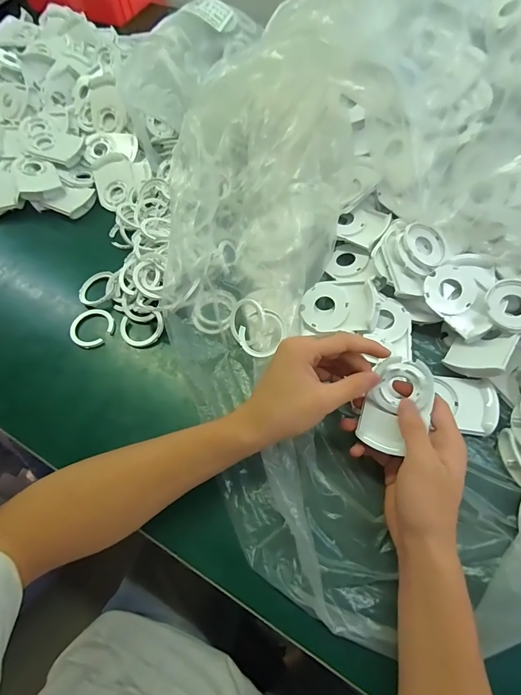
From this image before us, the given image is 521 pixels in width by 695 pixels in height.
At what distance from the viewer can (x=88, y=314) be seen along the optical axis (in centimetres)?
45.6

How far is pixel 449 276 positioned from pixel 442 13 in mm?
342

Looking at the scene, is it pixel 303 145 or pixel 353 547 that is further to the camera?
pixel 303 145

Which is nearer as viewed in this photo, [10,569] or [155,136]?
[10,569]

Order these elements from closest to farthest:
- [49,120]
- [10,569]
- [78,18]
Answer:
[10,569] < [49,120] < [78,18]

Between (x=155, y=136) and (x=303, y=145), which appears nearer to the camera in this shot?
(x=303, y=145)

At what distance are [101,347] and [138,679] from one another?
0.357 meters

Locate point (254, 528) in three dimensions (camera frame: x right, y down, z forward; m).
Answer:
(-0.006, 0.163, 0.333)

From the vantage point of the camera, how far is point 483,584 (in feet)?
0.964

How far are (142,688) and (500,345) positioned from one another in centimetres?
50.7

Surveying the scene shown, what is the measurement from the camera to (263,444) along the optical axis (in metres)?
0.305

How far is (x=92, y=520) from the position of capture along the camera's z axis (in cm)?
29.6

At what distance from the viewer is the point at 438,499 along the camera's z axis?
0.887 feet

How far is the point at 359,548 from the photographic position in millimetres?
314

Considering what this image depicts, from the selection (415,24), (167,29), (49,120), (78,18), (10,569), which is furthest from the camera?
(78,18)

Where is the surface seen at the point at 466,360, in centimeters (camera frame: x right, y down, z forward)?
(20.9, 1.3, 37.7)

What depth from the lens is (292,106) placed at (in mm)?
422

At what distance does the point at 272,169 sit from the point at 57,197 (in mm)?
332

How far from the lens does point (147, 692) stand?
37.9cm

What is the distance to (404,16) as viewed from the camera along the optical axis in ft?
1.504

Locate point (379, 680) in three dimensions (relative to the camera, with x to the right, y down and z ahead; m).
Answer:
(0.090, 0.252, 0.280)

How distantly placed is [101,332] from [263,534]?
11.49 inches

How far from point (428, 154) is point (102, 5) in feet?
2.760
